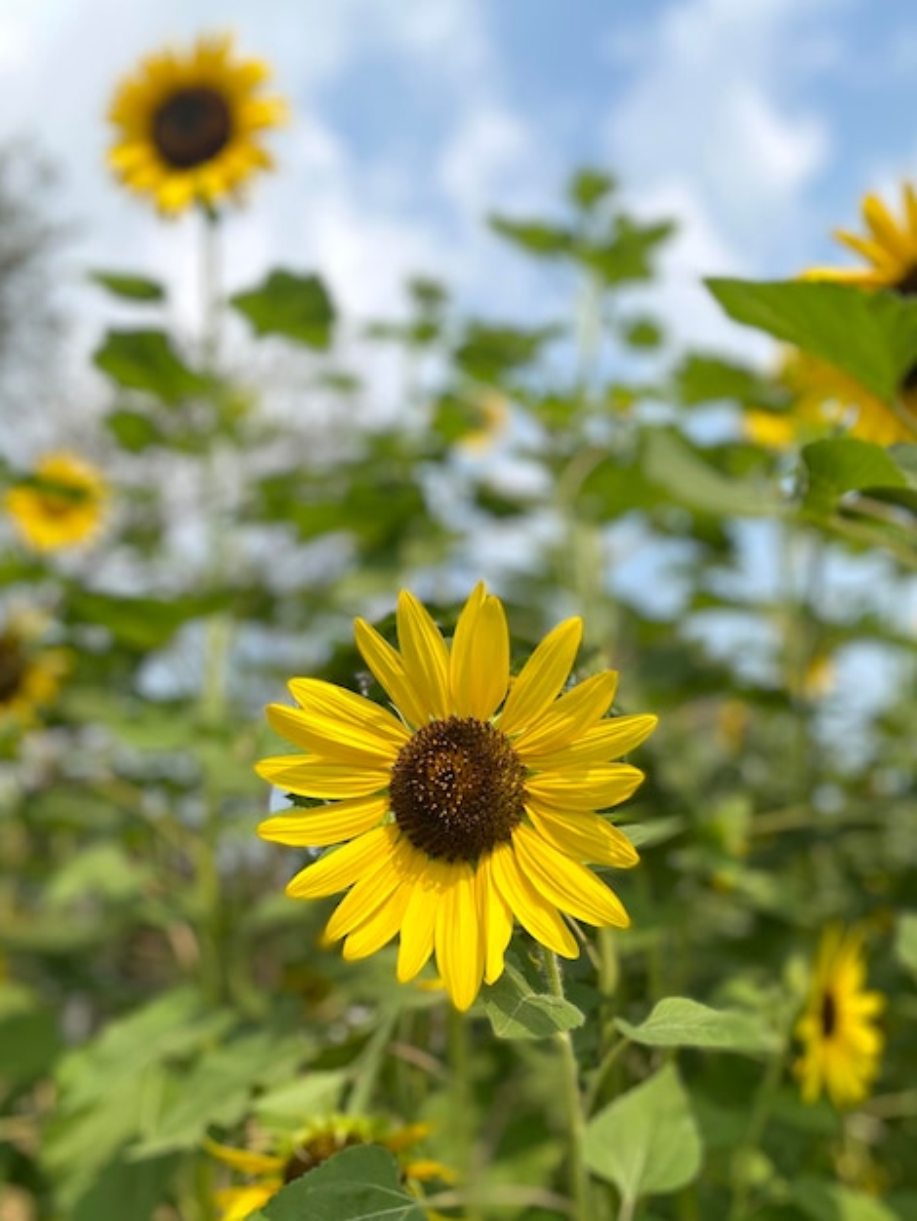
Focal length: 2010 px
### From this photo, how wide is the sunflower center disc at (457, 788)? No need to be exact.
3 cm.

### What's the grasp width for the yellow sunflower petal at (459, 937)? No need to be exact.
1 cm.

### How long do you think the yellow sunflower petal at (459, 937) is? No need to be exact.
4 cm.

